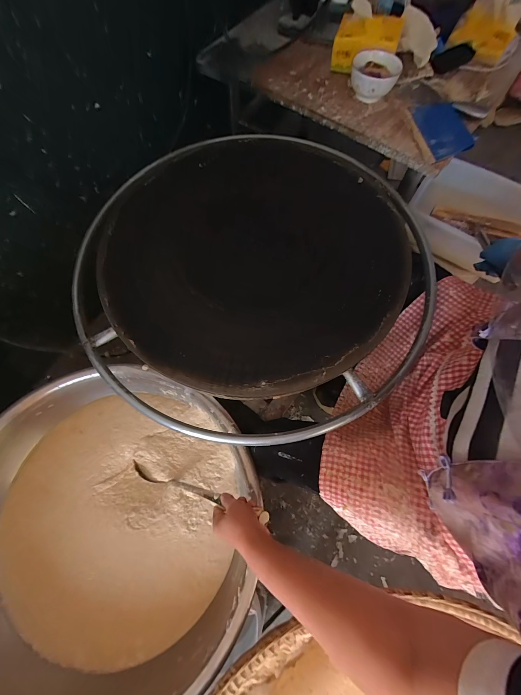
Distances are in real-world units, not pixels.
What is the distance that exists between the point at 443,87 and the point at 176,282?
0.83 m

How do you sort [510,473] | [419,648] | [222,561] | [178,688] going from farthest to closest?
[222,561]
[178,688]
[419,648]
[510,473]

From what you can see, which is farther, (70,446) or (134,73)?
(134,73)

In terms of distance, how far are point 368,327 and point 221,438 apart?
0.30m

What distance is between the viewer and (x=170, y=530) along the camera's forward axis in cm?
57.4

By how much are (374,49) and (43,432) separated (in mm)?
1190

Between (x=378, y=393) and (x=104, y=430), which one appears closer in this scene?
(x=378, y=393)

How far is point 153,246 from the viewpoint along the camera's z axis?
1.713ft

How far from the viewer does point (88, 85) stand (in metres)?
0.71

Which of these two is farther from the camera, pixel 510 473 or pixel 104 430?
pixel 104 430

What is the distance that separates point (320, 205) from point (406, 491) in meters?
0.53

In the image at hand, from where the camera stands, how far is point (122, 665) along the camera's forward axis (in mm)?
501

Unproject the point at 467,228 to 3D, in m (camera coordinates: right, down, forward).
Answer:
(0.545, -0.312, 0.706)

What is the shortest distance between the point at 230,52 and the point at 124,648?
1.52 m

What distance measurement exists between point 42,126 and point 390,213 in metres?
0.85

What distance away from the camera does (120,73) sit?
75.9 centimetres

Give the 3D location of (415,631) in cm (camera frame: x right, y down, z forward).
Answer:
(15.0, 27.6, 26.0)

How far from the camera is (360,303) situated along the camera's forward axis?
18.43 inches

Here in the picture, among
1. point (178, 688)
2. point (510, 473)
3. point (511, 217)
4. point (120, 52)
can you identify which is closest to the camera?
point (510, 473)

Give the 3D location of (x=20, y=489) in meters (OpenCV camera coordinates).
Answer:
(-0.528, 0.313, 0.587)

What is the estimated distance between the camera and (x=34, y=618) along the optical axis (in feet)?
1.69

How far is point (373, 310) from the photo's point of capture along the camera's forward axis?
461 mm

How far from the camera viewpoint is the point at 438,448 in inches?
14.28
